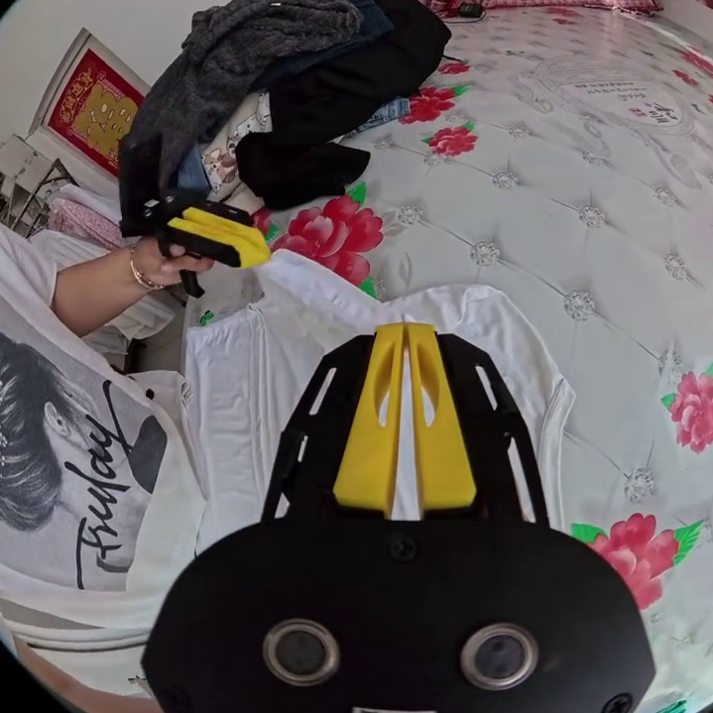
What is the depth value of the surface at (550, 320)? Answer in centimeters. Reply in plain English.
Looking through the camera, the surface at (550, 320) is about 23.0 cm away.
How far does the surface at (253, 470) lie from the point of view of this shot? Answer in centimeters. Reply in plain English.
The range from the camera to the surface at (253, 470) is 34.5 cm.
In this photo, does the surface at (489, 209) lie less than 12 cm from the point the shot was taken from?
no
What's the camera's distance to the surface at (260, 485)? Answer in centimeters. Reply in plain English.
The surface at (260, 485) appears at a camera distance of 33.5 cm.
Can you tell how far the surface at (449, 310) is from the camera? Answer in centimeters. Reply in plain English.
Seen from the camera, the surface at (449, 310) lies at a depth of 27.1 cm.
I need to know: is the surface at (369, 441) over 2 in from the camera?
yes
